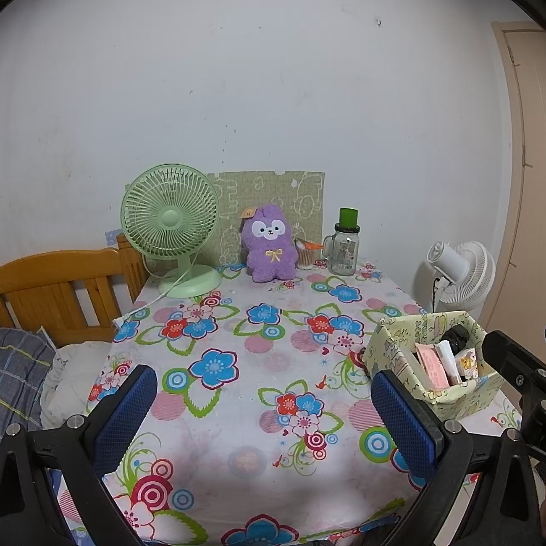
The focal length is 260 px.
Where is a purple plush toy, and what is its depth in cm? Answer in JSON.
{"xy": [265, 235], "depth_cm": 67.8}
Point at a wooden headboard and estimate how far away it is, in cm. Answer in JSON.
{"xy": [43, 304], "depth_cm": 70.3}
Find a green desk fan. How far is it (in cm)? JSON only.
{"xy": [169, 205], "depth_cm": 48.6}
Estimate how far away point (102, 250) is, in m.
0.674
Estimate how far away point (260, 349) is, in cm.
45.9
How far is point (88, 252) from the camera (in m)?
0.666
